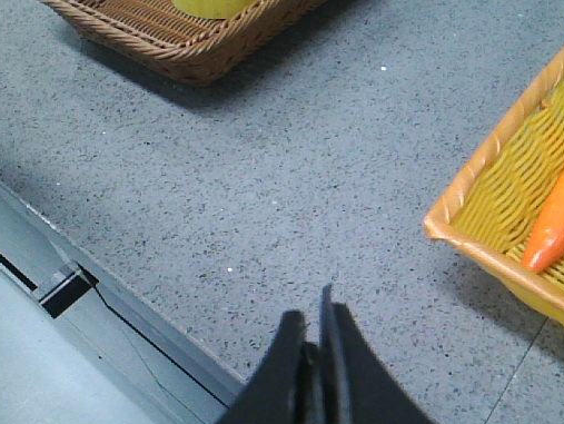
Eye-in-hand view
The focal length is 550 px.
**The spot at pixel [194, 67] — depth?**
approximately 44.6 centimeters

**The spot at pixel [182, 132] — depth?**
approximately 45.7 centimeters

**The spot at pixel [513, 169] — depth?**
approximately 33.3 centimeters

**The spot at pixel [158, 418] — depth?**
approximately 118.2 centimeters

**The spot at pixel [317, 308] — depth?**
approximately 34.1 centimeters

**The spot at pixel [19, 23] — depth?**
approximately 58.7 centimeters

